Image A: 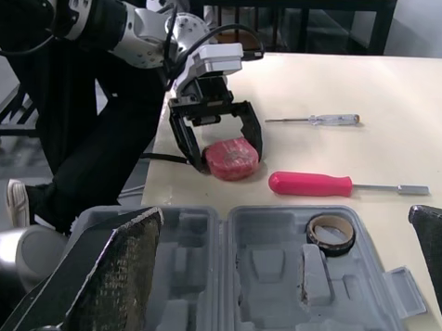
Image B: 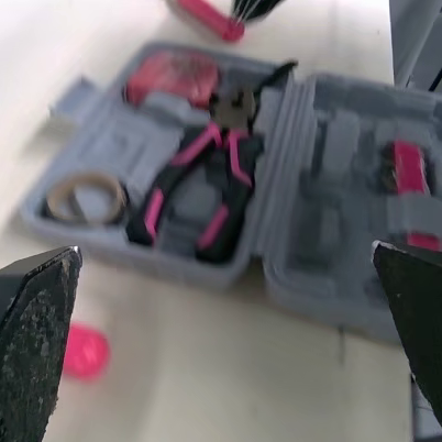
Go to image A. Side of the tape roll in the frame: right.
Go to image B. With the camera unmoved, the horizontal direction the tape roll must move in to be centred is right.
